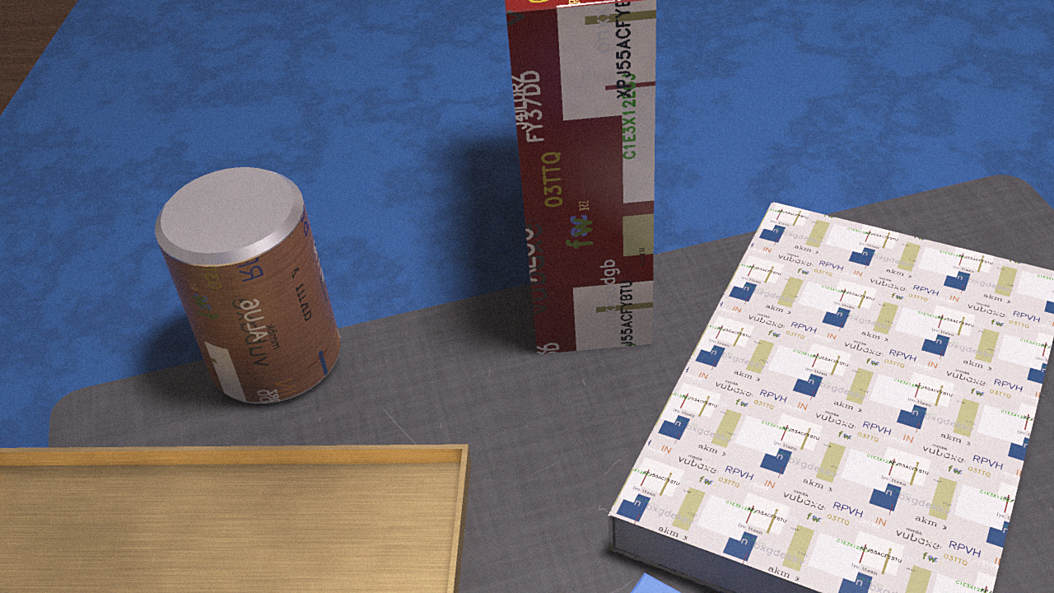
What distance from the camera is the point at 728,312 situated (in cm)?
60.6

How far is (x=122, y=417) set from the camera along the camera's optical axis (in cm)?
62.1

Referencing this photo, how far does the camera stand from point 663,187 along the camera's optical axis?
731mm

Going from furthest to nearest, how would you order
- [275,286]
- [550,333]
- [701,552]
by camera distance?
1. [550,333]
2. [275,286]
3. [701,552]

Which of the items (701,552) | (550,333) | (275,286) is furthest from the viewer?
(550,333)

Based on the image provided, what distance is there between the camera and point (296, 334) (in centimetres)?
59.2

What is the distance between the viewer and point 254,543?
1.817 ft

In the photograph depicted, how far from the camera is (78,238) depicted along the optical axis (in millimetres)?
735

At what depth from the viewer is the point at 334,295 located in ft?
2.233

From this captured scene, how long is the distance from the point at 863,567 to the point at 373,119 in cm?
47.0

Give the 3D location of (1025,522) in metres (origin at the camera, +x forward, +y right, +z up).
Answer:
(0.536, 0.233, -0.106)

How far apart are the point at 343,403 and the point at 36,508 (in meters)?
0.162

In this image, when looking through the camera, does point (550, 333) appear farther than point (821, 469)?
Yes

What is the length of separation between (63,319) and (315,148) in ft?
0.668

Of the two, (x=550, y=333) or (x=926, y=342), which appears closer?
(x=926, y=342)

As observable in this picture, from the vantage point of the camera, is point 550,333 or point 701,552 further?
point 550,333

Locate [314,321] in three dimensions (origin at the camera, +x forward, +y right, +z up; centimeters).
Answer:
(60.1, -11.1, -1.3)

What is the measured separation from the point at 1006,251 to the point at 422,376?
34.6cm

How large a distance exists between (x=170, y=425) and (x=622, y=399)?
0.795 ft

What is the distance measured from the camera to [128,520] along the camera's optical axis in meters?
0.569

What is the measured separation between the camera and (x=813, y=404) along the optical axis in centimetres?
55.7

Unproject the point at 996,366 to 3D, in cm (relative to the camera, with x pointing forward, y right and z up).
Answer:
(56.7, 23.3, -3.5)

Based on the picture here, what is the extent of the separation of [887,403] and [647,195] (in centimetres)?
15.4
